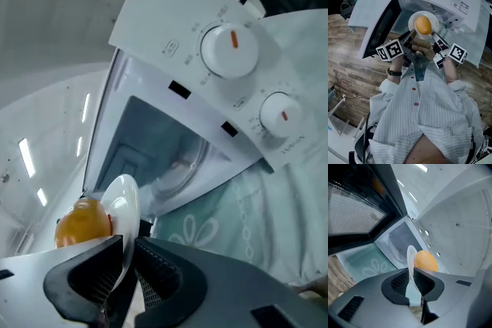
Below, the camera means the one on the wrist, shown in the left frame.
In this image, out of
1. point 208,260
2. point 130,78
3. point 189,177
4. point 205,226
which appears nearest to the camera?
point 208,260

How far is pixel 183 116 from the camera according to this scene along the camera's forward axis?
15.9cm

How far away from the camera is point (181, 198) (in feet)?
0.956

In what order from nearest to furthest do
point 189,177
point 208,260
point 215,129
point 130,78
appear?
point 208,260, point 130,78, point 215,129, point 189,177

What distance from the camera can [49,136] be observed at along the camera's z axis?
2.873 meters

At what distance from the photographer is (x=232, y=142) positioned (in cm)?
18.1

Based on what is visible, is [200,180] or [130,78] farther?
[200,180]

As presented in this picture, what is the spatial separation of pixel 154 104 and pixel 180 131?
0.938 ft

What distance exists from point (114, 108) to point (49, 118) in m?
4.252

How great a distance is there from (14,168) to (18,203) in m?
1.337

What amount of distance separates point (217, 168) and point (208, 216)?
3.81 inches

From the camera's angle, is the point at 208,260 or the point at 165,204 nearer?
the point at 208,260

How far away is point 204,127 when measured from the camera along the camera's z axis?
0.552ft

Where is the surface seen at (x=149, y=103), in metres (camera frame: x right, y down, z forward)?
(-0.015, -0.075, 0.147)

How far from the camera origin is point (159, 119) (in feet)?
1.419

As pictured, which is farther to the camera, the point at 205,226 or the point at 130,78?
the point at 205,226

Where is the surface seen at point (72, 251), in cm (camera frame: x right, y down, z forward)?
(-5.7, 5.8, 5.5)

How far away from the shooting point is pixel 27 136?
2.011m

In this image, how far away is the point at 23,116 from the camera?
1.681m

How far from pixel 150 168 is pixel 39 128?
3966 millimetres

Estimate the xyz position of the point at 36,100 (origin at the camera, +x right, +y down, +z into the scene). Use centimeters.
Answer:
(-299.3, -171.4, 190.6)

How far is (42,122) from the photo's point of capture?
2377mm

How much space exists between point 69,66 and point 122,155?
1.996 metres
